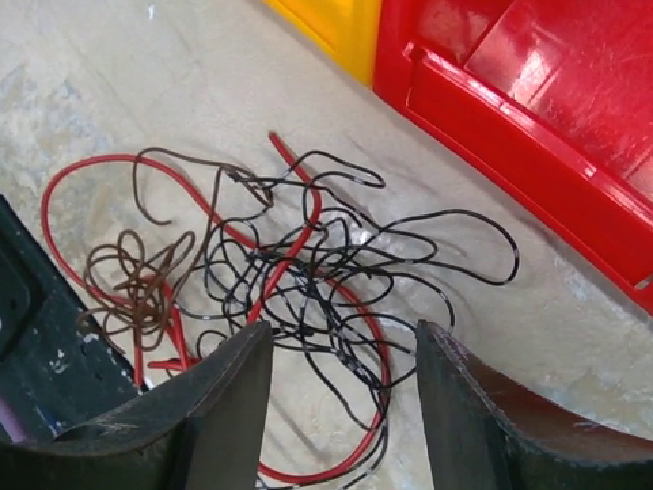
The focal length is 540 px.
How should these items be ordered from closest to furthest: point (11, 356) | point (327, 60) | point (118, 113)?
point (327, 60) → point (118, 113) → point (11, 356)

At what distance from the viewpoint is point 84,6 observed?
0.293m

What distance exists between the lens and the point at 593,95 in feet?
0.583

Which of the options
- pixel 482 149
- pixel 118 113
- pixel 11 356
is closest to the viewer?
pixel 482 149

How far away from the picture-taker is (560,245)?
0.184m

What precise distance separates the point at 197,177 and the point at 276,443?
5.04 inches

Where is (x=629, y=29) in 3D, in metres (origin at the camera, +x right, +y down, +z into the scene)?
(0.099, -0.071, 0.173)

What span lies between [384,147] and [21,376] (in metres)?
0.248

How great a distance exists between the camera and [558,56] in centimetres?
18.3

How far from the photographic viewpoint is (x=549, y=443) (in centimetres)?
6.3

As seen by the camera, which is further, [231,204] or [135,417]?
[231,204]

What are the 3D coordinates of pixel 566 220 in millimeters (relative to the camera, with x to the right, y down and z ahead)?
(69, -7, 151)

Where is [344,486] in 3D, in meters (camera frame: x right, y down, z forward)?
(0.007, 0.102, 0.220)

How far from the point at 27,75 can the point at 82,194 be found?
3.27 inches

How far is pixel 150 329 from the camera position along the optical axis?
26.8 centimetres

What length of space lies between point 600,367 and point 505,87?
0.339 feet

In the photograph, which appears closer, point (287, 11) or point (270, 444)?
point (287, 11)

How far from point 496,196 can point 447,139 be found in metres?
0.038

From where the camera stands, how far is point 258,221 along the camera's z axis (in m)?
0.241

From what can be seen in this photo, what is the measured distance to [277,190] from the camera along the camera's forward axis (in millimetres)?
236

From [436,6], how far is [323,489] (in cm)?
19.0

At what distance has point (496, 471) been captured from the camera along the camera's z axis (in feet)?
0.216

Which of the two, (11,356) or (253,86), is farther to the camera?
(11,356)
